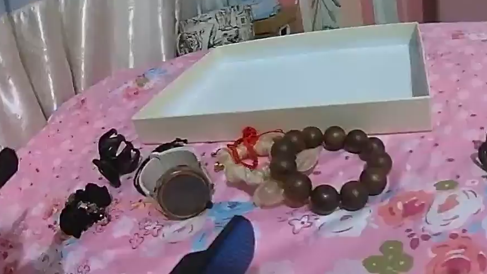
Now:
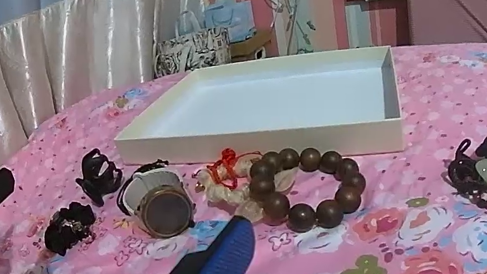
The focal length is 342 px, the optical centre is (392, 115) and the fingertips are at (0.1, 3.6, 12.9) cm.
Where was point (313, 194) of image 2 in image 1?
[337, 175]
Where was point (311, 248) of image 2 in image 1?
[333, 232]
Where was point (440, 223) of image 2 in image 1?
[469, 208]
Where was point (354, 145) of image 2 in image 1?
[381, 124]
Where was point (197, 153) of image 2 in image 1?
[217, 132]
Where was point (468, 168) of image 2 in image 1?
out of view
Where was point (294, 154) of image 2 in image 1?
[318, 132]
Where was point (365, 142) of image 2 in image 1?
[392, 121]
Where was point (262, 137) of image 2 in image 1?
[284, 115]
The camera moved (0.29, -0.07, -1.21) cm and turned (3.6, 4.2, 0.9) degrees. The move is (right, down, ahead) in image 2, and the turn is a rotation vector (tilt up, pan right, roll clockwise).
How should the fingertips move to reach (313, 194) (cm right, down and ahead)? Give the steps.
Match in image 1: (337, 175)
Lens distortion: small
Without the rotation = (337, 175) rotated by (-3.6, -4.2, -0.9) degrees = (311, 200)
Disparity in y = 200 − 194 = 6 px, too small to triangulate
Estimated depth ≈ 25.6 cm
Right of the camera ≈ -6.2 cm
Down from the camera ≈ 6.2 cm
From the fingertips = (right, down, depth) − fingertips = (-6.2, 6.2, 25.6) − (0.1, 3.6, 12.9) = (-6.3, 2.6, 12.7) cm
Between the fingers? no
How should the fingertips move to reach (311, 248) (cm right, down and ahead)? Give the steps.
Match in image 1: (333, 232)
Lens distortion: too large to triangulate
Estimated depth ≈ 20.4 cm
Right of the camera ≈ -5.3 cm
Down from the camera ≈ 8.6 cm
From the fingertips = (right, down, depth) − fingertips = (-5.3, 8.6, 20.4) − (0.1, 3.6, 12.9) = (-5.4, 5.0, 7.5) cm
Between the fingers? no
